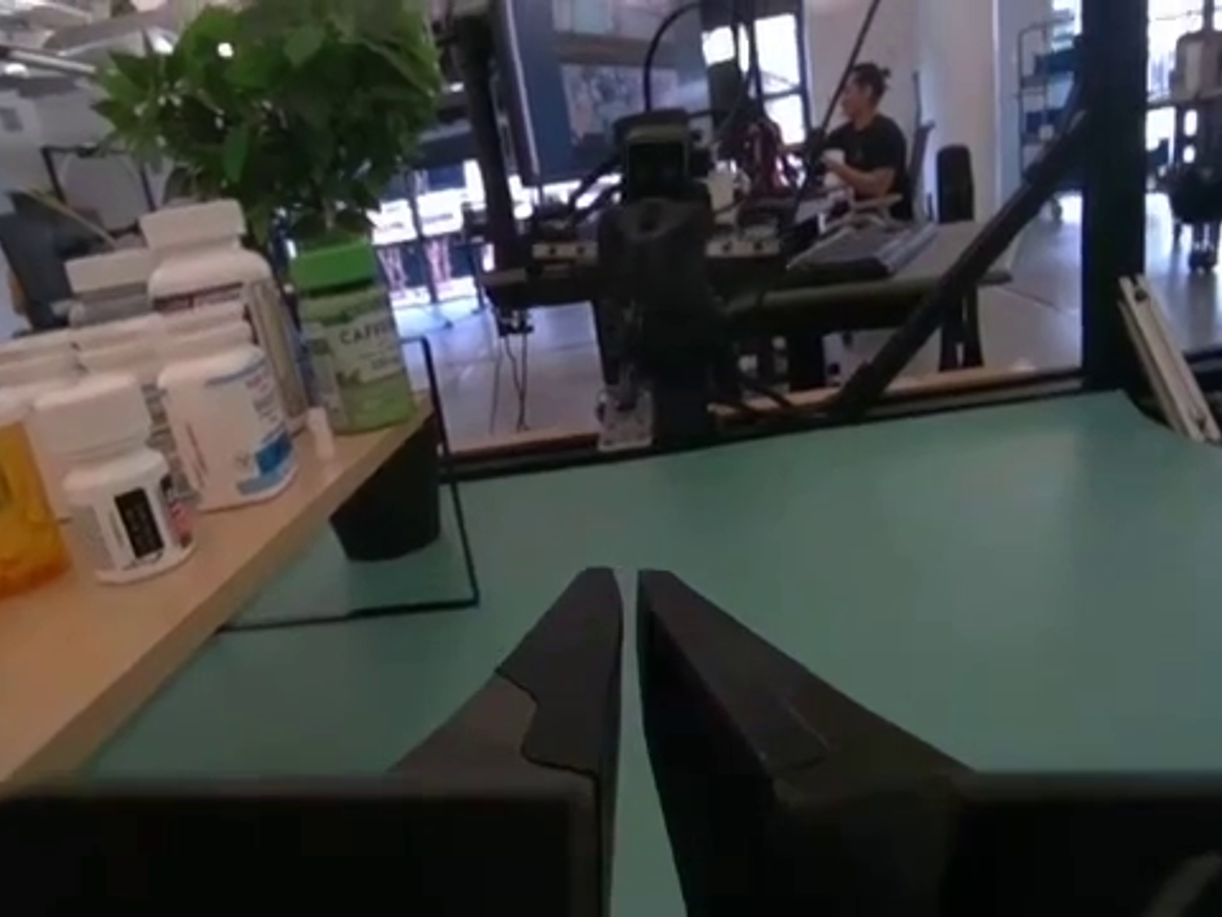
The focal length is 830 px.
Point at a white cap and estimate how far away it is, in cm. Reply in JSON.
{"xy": [197, 225], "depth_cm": 42.4}
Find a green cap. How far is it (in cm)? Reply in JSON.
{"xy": [332, 266], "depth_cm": 41.9}
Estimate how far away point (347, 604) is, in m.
0.585
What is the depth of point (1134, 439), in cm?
60.3
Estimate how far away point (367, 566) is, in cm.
64.3
